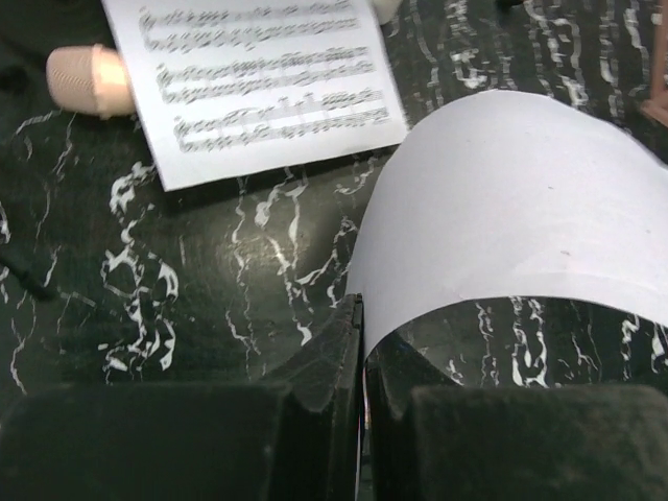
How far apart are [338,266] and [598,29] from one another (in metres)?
0.428

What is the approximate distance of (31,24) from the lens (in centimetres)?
35.4

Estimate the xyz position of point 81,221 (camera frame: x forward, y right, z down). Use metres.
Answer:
(0.349, -0.187, -0.021)

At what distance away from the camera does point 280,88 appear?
365 mm

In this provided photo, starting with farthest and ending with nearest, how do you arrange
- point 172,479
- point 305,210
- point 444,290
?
point 305,210
point 444,290
point 172,479

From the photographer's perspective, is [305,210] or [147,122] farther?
[305,210]

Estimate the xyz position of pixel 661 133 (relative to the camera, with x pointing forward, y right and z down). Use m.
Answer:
(0.501, 0.387, -0.139)

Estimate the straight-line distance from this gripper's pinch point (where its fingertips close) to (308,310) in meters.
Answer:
0.230

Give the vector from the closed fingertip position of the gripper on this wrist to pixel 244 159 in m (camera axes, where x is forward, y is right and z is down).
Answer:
(0.195, -0.075, -0.087)

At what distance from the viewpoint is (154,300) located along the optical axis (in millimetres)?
351

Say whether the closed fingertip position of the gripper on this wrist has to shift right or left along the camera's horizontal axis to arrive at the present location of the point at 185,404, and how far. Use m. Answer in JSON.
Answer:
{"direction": "left", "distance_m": 0.020}

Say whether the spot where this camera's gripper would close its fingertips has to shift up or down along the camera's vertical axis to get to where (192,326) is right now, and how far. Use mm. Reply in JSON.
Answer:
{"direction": "down", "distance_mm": 39}

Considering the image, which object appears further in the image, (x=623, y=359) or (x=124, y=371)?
(x=623, y=359)

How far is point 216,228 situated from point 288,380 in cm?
30.3

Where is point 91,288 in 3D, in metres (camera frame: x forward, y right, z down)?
(0.343, -0.177, 0.028)

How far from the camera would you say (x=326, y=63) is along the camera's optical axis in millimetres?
380

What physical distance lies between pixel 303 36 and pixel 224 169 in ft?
0.449

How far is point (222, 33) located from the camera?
14.05 inches

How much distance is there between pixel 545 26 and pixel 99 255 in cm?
50.2

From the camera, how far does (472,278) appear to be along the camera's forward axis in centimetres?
10.8

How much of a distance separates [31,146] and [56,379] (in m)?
0.171

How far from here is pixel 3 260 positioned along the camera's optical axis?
333mm

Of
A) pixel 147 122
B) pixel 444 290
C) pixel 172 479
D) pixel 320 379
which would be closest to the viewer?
pixel 172 479

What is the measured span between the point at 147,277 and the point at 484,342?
0.959 feet

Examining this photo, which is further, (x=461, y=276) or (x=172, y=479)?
(x=461, y=276)

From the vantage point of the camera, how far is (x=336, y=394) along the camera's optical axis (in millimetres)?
76

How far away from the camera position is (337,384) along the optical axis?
8.1cm
